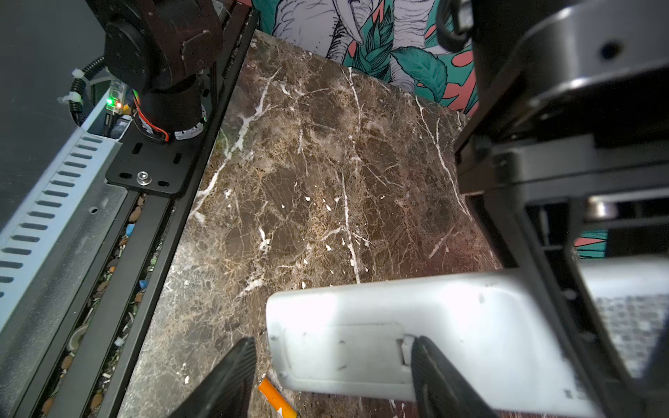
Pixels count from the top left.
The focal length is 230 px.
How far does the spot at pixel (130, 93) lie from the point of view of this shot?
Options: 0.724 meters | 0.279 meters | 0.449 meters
0.279 meters
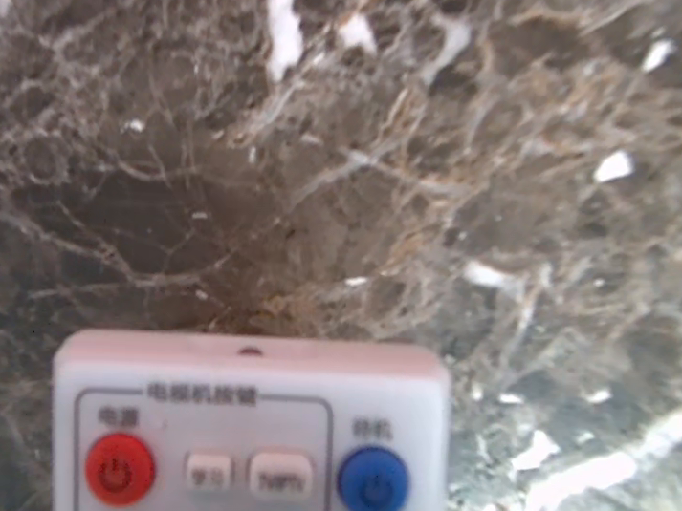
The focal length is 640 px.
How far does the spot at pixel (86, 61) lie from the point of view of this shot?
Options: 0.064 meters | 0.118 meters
0.118 meters
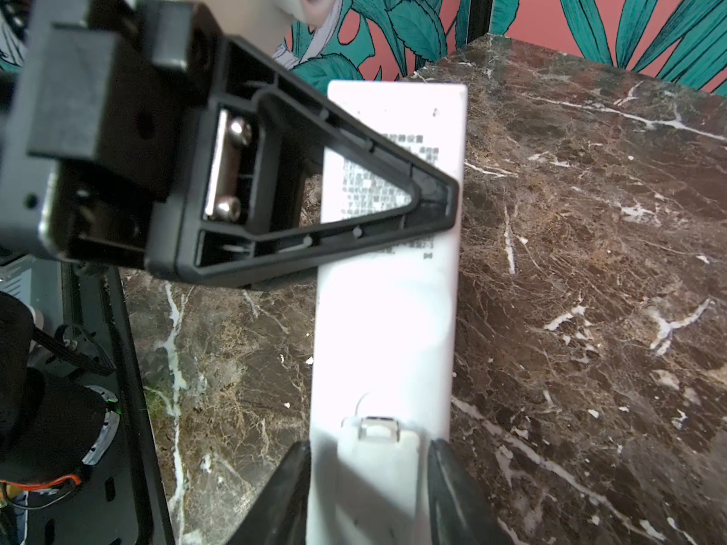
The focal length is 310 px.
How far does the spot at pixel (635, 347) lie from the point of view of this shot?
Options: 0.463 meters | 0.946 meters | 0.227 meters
0.227 meters
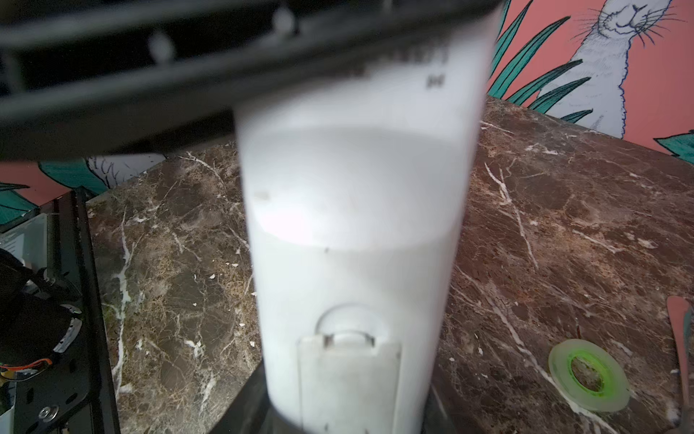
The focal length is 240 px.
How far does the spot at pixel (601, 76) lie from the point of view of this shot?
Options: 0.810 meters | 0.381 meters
0.381 meters
